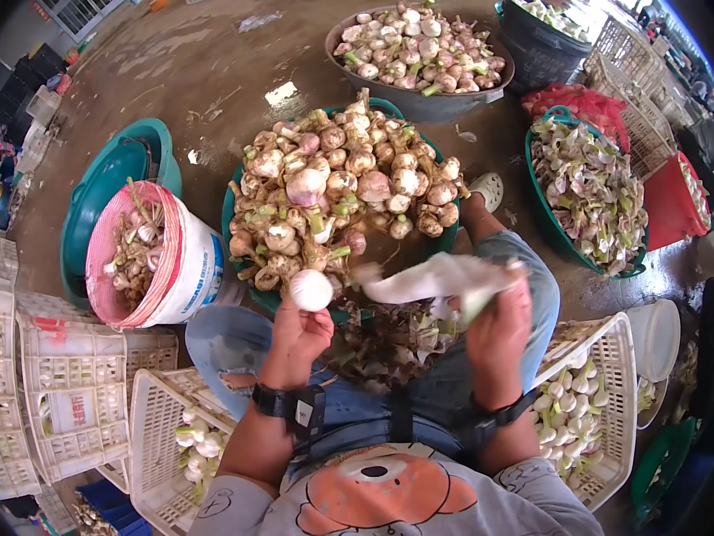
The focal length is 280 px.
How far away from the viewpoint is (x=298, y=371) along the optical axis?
32.1cm

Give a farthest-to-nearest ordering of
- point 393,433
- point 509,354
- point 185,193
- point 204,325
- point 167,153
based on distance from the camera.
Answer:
point 185,193
point 167,153
point 204,325
point 393,433
point 509,354

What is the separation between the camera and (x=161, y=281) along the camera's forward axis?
0.38 m

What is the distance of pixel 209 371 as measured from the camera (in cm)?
38.4

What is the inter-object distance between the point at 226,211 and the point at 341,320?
0.38m

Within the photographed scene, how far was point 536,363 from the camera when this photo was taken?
0.34m

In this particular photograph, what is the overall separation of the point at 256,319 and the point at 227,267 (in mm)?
259

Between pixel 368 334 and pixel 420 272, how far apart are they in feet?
1.06

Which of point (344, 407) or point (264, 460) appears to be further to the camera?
point (344, 407)

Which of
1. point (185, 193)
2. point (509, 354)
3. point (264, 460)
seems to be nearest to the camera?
point (509, 354)

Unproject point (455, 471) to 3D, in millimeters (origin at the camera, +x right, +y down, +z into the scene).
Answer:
(107, 212, 216)

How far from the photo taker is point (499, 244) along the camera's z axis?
49.1cm

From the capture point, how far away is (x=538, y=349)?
1.120ft

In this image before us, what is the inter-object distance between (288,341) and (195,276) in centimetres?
28.9

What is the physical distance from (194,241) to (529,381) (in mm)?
650

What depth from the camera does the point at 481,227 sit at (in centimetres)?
58.5

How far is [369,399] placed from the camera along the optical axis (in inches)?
17.17

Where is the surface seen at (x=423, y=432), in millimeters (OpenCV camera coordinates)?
(98, 232, 331)

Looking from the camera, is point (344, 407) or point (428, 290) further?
point (344, 407)

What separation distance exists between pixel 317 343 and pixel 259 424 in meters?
0.13

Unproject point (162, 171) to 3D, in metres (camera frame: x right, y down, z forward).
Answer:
(-0.563, -0.288, 0.616)

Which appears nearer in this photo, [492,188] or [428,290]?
[428,290]

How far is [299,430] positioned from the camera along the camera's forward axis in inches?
11.15
